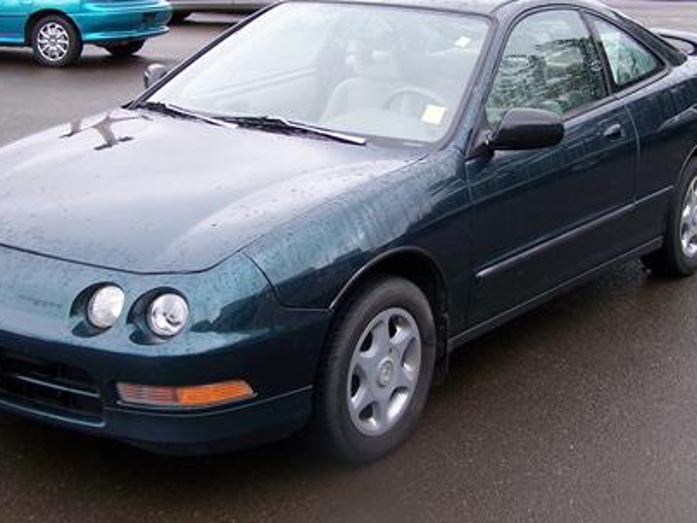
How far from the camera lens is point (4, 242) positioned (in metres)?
3.47

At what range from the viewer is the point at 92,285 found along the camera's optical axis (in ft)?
10.7

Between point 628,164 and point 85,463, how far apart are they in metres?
2.79

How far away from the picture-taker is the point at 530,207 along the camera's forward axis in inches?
176

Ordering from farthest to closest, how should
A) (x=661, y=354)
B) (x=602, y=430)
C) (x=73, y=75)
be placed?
(x=73, y=75)
(x=661, y=354)
(x=602, y=430)

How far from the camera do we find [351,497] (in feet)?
11.7

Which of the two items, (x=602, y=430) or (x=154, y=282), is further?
(x=602, y=430)

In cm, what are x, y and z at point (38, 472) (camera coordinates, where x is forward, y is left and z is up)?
(358, 98, -67)

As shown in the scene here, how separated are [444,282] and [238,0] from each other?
1528 cm

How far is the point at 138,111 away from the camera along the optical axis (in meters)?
4.81

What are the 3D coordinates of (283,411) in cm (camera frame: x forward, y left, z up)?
(343, 20, -45)

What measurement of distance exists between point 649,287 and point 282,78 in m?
2.33

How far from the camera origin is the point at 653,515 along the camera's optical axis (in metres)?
3.59

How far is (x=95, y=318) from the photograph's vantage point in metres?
3.24

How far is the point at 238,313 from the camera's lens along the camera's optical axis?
129 inches

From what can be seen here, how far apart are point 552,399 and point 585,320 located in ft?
3.36

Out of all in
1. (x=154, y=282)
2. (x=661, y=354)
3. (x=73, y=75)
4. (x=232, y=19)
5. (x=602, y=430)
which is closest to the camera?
(x=154, y=282)

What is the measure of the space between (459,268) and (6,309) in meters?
1.62

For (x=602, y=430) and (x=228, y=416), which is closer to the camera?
(x=228, y=416)

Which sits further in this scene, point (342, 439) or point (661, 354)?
point (661, 354)

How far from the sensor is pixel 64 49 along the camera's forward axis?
1331 cm

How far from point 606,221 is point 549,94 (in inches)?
25.6

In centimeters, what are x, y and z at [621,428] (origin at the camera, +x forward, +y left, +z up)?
(420, -99, -61)
